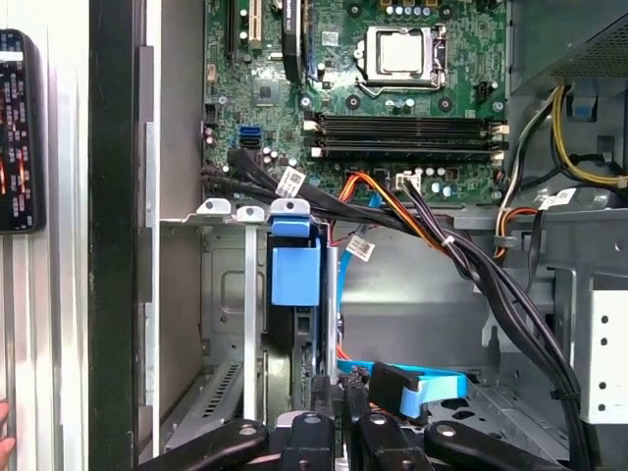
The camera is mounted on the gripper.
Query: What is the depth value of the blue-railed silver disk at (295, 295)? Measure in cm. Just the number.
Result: 17.4
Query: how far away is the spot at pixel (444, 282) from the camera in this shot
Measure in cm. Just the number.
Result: 33.4
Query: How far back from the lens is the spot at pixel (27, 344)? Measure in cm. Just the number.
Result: 33.1
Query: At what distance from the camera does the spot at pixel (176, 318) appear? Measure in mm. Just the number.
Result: 251
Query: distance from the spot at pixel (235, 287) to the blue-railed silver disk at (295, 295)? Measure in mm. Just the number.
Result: 166
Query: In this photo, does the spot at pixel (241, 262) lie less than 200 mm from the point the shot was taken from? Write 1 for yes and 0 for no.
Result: 0
